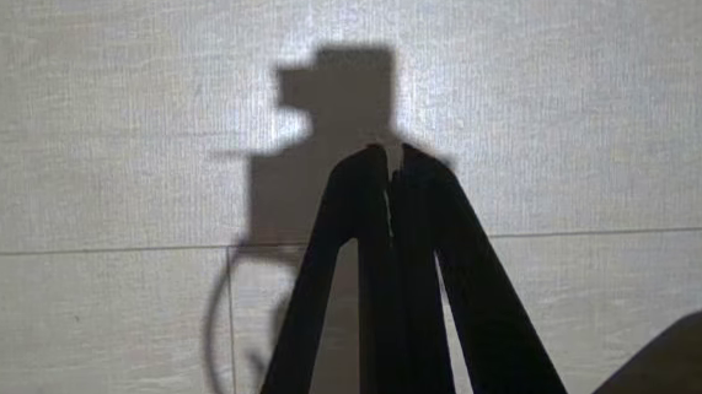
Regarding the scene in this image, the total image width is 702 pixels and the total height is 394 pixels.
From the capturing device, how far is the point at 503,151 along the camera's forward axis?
0.54 m

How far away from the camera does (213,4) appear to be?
526 mm

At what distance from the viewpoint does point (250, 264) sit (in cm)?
54.4

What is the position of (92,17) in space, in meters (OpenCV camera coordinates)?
(-0.172, -0.120, 0.525)

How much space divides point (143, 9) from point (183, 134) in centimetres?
8.7

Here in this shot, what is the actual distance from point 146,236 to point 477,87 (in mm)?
244

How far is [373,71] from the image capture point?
533 millimetres

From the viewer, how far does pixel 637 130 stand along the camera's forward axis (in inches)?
21.27

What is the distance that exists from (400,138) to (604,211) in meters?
0.15

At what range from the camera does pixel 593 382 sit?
1.825 ft

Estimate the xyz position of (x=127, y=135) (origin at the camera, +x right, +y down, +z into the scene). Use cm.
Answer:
(-15.1, -4.2, 53.3)

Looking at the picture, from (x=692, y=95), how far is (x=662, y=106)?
21mm

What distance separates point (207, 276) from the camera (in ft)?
1.78

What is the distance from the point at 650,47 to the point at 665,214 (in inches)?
4.42

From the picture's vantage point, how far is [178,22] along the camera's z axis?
0.53 metres

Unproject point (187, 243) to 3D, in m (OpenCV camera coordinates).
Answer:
(-0.112, 0.032, 0.541)

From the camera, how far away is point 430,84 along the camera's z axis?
534mm

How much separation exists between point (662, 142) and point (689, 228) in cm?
6.2
